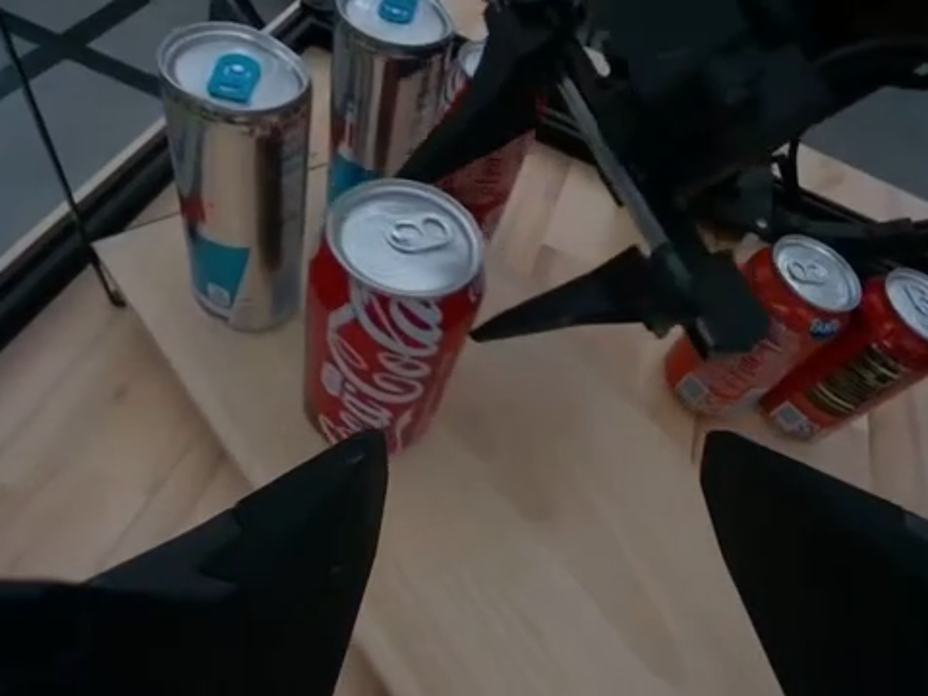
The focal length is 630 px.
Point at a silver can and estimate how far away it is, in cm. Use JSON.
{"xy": [238, 84], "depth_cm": 22.2}
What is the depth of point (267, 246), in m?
0.270
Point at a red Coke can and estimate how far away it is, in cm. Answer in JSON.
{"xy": [801, 277], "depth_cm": 34.1}
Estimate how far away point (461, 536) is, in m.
0.296
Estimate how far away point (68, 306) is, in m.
0.345
